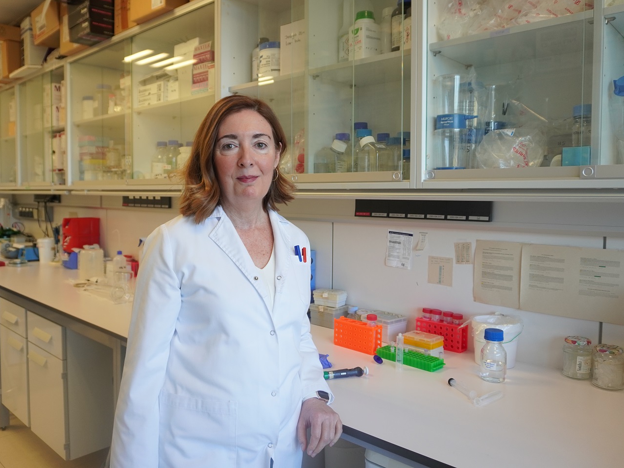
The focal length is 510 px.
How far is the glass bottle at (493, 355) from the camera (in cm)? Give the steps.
Opposite edges: (495, 328), (492, 382)
Physical span: about 16.0 cm
Span in pixels = sqrt((495 - 492)^2 + (382 - 328)^2) = 54 px
Depth = focal length * physical span / span in pixels = 510 * 16.0 / 54 = 151.1 cm
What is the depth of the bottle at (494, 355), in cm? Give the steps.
Opposite edges: (496, 328), (492, 382)
Physical span: about 16.1 cm
Span in pixels = sqrt((496 - 492)^2 + (382 - 328)^2) = 54 px
Depth = focal length * physical span / span in pixels = 510 * 16.1 / 54 = 152.1 cm
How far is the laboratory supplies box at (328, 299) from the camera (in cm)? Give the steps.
Opposite edges: (313, 296), (346, 299)
Physical span: about 13.8 cm
Span in pixels = sqrt((346 - 313)^2 + (299 - 296)^2) = 33 px
Depth = focal length * physical span / span in pixels = 510 * 13.8 / 33 = 213.3 cm
